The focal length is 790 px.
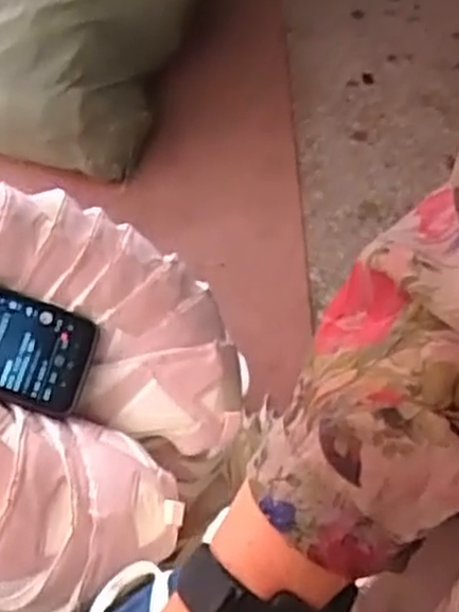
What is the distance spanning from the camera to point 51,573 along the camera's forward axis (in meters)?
0.518

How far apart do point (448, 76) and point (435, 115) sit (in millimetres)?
121

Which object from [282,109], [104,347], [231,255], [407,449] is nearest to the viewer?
[407,449]

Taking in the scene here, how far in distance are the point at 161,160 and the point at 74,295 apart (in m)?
0.690

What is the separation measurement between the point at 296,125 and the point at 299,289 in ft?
1.135

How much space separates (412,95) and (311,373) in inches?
47.83

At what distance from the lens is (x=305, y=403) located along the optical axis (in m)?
0.330

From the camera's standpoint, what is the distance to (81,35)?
3.544 feet

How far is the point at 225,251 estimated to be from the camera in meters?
1.182

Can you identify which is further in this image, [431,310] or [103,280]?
[103,280]

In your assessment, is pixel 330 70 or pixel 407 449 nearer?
pixel 407 449

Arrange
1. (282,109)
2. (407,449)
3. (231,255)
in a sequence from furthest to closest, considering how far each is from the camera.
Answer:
(282,109)
(231,255)
(407,449)

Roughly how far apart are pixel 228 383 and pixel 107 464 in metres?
0.127

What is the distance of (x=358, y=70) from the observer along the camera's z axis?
4.920 feet

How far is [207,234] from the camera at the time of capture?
3.901 ft

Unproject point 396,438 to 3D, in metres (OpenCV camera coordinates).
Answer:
(0.062, 0.050, 0.305)

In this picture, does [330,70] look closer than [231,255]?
No

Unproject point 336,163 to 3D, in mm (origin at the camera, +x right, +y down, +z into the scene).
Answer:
(174, -234, 1320)

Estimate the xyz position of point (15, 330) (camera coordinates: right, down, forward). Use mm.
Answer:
(-158, 18, 573)

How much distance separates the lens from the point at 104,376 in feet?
2.002

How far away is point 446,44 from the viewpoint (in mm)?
1566

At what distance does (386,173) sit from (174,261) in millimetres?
721

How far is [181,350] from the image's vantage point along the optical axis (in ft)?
2.047
